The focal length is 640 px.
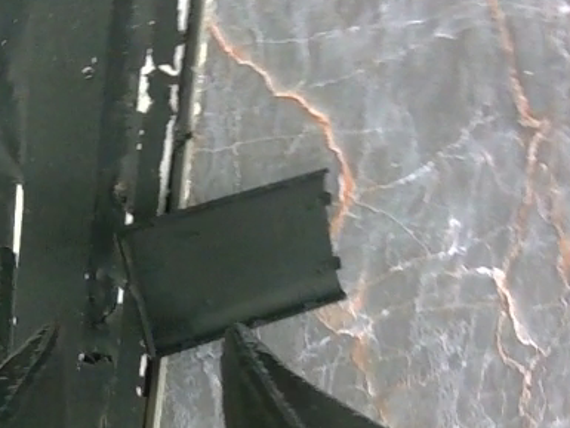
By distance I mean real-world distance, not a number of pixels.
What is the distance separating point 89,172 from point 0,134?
2.5cm

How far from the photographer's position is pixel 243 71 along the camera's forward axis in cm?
17.6

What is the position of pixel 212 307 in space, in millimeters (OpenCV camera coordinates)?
(-21, 26, 180)

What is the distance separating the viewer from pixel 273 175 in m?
0.186

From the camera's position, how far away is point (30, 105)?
0.504ft

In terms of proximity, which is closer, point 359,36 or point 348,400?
point 359,36

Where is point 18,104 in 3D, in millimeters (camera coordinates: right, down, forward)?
(-66, -28, 152)

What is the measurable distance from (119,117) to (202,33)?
0.031 meters

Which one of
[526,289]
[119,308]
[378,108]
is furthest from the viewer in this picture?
[526,289]

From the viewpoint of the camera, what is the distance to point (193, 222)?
0.174 metres

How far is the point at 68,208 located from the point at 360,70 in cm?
9.0

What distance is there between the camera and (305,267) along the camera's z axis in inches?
7.55

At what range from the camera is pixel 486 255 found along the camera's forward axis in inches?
8.72

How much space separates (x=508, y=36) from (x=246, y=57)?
0.266 ft

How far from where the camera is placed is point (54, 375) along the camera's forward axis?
0.108 meters

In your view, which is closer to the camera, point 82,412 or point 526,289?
point 82,412

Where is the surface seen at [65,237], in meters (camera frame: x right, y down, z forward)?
(-0.058, 0.006, 0.164)

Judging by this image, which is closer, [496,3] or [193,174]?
[193,174]

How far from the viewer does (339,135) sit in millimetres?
192

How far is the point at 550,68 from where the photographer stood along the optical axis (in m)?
0.216

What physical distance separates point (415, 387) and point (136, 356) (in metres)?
0.096

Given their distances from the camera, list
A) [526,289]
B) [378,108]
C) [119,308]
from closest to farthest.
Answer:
[119,308]
[378,108]
[526,289]

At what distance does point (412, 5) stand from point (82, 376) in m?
0.139
